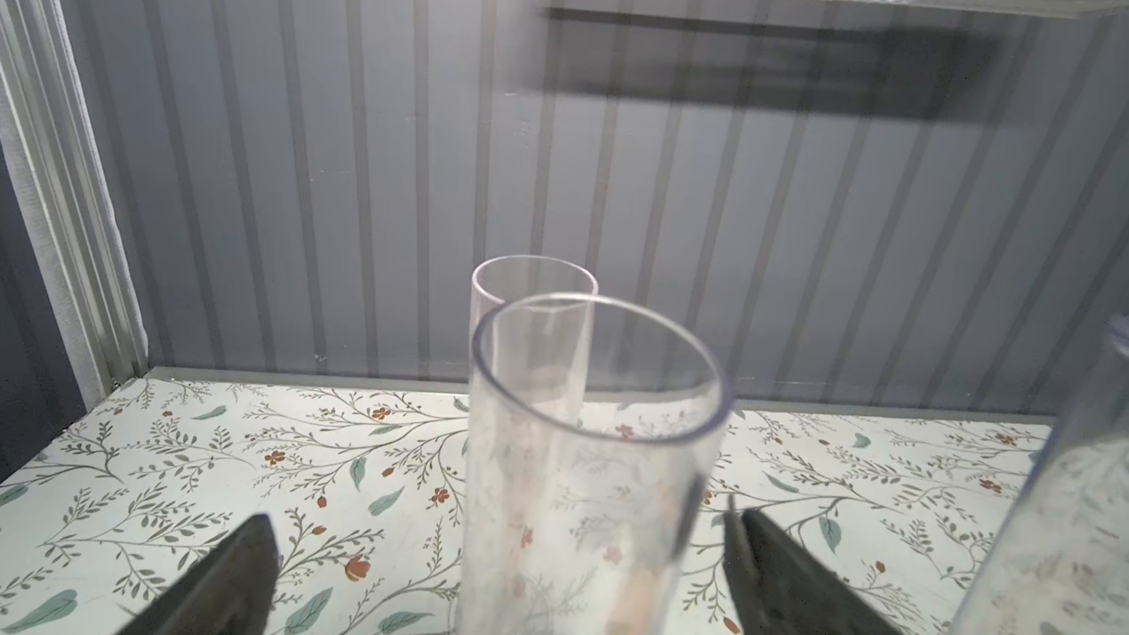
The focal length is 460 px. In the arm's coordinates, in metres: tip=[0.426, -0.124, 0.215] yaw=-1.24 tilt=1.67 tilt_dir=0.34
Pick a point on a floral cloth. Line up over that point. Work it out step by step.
Floral cloth: at (892, 495)
Going straight down, the gripper lands: below the picture
Error right in the picture ≈ 0.337 m
Error up in the picture ≈ 0.221 m
Picture right, in the arm's axes = (cos(yaw), sin(yaw)) = (cos(-1.24), sin(-1.24)) = (0.325, -0.946)
Picture up, in the arm's axes = (-sin(yaw), cos(yaw)) = (0.946, 0.325)
Move = error right × picture right + error up × picture up = 0.337 × (0.325, -0.946) + 0.221 × (0.946, 0.325) = (0.319, -0.247) m
New position = tip + move = (0.426, -0.124) + (0.319, -0.247) = (0.745, -0.371) m
Distance to move = √(0.319² + (-0.247)²) = 0.403 m
Lined up before moving (within 0.02 m)? 0.403 ≥ 0.02, so no
